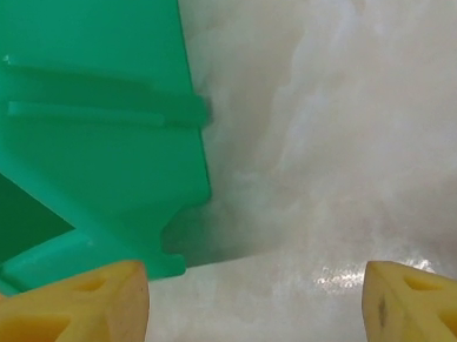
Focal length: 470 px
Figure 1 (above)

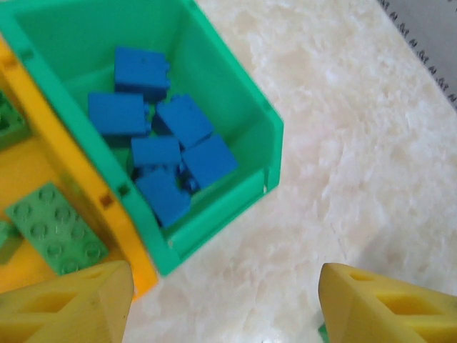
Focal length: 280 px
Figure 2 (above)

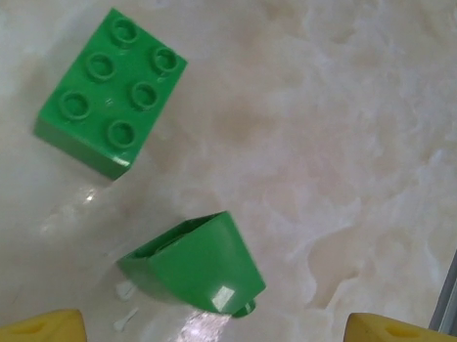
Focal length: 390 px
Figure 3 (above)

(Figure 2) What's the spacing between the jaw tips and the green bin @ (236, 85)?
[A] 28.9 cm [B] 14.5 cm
B
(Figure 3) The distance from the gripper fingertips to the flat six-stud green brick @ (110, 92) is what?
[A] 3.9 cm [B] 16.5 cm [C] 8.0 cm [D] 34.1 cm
C
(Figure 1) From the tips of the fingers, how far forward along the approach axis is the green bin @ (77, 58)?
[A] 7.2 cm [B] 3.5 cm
A
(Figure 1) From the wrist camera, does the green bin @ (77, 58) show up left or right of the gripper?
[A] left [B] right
A
